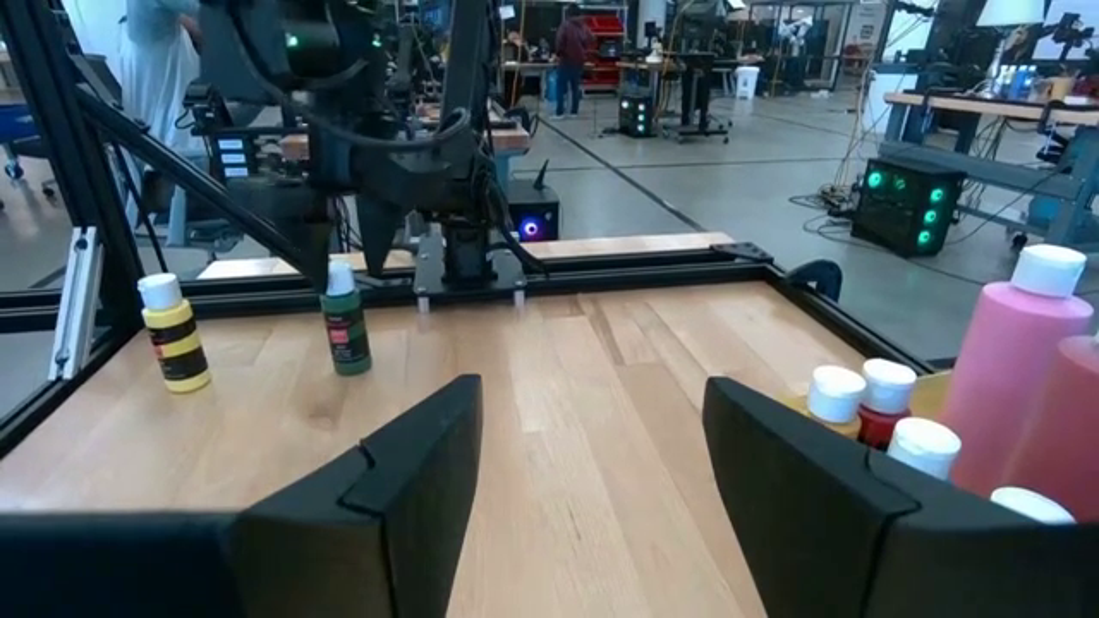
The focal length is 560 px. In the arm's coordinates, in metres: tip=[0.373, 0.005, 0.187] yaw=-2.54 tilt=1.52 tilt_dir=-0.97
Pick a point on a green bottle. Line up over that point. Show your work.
Green bottle: pixel (346, 323)
Where the gripper would land: below the image
Error right in the image ≈ -0.186 m
Error up in the image ≈ 0.341 m
Image right, in the arm's axes = (cos(yaw), sin(yaw)) = (cos(-2.54), sin(-2.54)) = (-0.824, -0.566)
Image up, in the arm's axes = (-sin(yaw), cos(yaw)) = (0.566, -0.824)
Move = error right · image right + error up · image up = -0.186 · (-0.824, -0.566) + 0.341 · (0.566, -0.824) = (0.346, -0.176) m
Goal = tip + move = (0.373, 0.005) + (0.346, -0.176) = (0.719, -0.171) m
Length of the move = √(0.346² + (-0.176)²) = 0.388 m
Lined up to begin with (within 0.02 m)? 0.388 ≥ 0.02, so no
